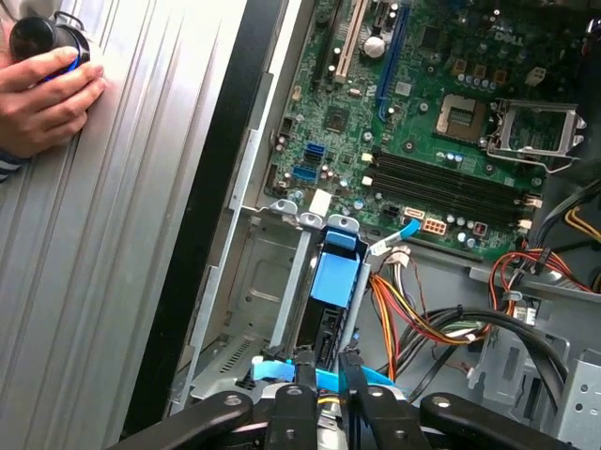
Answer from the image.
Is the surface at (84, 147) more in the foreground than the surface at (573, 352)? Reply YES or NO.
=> NO
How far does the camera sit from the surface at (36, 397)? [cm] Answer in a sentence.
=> The surface at (36, 397) sits 38.3 centimetres from the camera.
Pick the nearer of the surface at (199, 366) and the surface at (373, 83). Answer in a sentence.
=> Of the surface at (199, 366) and the surface at (373, 83), the camera is closer to the surface at (199, 366).
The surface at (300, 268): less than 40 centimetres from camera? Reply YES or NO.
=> YES
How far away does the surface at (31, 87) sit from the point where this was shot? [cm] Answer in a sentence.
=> The surface at (31, 87) is at a depth of 34.1 centimetres.
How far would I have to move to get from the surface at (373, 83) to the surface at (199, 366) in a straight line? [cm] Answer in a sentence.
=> A straight line from the surface at (373, 83) to the surface at (199, 366) would be 29.2 centimetres long.
